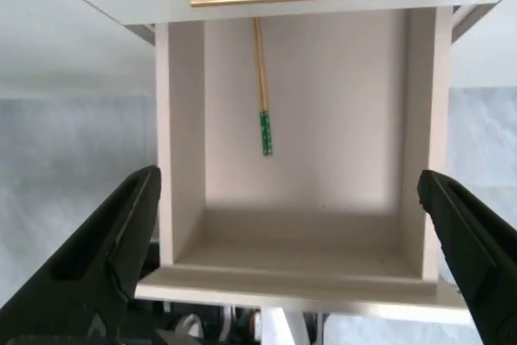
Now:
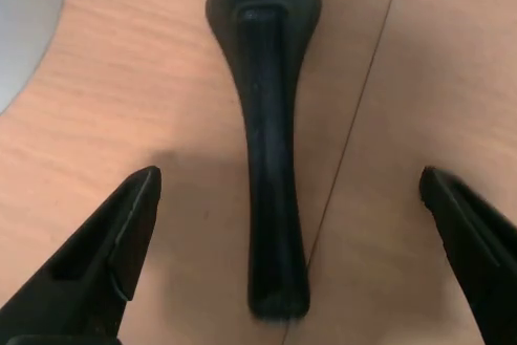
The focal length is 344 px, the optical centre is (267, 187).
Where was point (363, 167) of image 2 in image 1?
out of view
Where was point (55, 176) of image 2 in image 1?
out of view
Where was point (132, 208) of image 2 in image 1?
on the gripper
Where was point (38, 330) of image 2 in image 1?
on the gripper
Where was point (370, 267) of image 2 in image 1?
out of view
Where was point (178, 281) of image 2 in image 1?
out of view
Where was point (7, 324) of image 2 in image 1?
on the gripper
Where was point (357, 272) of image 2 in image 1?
out of view
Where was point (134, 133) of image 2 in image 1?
out of view
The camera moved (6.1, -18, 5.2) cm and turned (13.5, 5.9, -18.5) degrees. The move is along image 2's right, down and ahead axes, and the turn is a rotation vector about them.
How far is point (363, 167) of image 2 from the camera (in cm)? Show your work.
Match in image 1: out of view, so can't triangulate
Estimated depth: about 14.5 cm
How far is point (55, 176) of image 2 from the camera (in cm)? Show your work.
Match in image 1: out of view, so can't triangulate
Estimated depth: about 14.5 cm
